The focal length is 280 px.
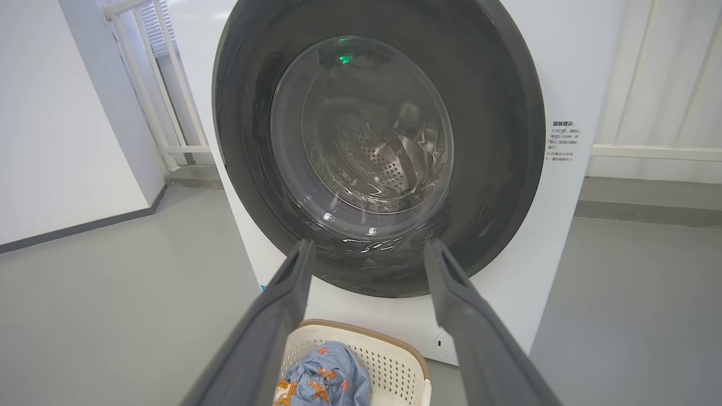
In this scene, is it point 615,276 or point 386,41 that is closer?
point 386,41

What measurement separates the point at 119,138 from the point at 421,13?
1415mm

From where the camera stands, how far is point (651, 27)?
2.406 ft

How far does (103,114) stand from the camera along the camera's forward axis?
108.5cm

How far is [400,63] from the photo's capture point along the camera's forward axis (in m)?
0.32

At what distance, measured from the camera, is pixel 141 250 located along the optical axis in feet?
3.39

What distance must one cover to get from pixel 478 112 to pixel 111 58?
5.425 ft

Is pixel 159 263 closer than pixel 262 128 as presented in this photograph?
No

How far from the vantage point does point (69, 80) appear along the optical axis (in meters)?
1.00

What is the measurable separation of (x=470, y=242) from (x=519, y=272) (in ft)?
0.34

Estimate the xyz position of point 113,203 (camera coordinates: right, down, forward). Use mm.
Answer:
(-1115, 9, 1222)

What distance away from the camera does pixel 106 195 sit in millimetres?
1200

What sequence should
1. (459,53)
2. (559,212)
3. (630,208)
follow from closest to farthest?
(459,53) < (559,212) < (630,208)

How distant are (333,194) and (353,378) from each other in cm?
31.4

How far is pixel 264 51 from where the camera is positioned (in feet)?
1.16

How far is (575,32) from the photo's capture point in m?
0.25

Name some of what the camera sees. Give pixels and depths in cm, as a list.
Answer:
- clothes [324,374]: 44.1 cm

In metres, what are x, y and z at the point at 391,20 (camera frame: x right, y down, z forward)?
(0.033, -0.185, 0.277)
